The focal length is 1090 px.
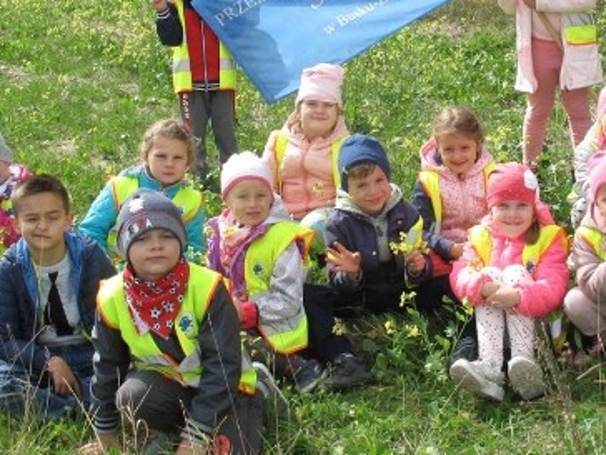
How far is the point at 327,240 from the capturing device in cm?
592

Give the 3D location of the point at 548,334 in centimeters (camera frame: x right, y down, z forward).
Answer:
(115, 50, 509)

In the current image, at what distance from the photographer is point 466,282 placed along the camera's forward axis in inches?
202

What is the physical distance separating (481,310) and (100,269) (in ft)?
5.91

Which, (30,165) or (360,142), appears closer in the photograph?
(360,142)

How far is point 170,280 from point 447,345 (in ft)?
4.71

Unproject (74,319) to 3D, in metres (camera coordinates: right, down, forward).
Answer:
(-1.06, 0.42, 5.29)

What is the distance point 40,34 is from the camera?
16369 millimetres

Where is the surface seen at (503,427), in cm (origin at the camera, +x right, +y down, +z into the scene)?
(85, 84, 462)

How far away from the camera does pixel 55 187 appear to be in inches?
202

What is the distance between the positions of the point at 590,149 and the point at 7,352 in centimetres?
329

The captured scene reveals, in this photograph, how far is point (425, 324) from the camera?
5424 mm

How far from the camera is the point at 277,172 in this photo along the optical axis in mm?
6674

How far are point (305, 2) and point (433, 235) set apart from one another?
2.31 m

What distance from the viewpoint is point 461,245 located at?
19.6 feet

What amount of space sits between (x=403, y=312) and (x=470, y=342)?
862mm

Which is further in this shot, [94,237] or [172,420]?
[94,237]

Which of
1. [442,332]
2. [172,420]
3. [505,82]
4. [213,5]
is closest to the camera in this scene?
[172,420]

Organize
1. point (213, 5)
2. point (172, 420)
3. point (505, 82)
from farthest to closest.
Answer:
point (505, 82) > point (213, 5) > point (172, 420)

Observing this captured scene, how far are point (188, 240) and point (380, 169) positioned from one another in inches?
45.4

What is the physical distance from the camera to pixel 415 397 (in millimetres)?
5000

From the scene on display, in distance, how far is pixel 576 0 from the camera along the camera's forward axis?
6717 mm

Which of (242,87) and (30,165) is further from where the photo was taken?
(242,87)
